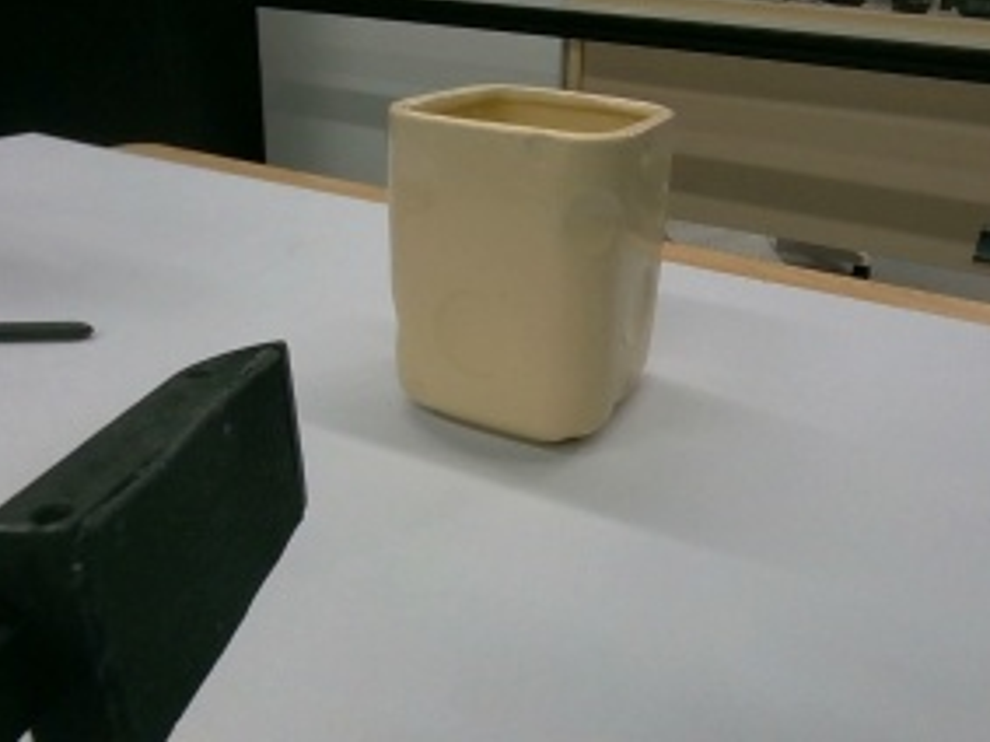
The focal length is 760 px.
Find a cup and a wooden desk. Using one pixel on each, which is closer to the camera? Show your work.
Cup: at (529, 260), depth ≈ 23.0 cm
Wooden desk: at (967, 127), depth ≈ 124.7 cm
Compare the depths: 23.0 < 124.7
Closer to the camera: cup
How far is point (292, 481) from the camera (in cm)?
9.1
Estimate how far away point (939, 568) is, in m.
0.22
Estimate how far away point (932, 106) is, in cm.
125.5
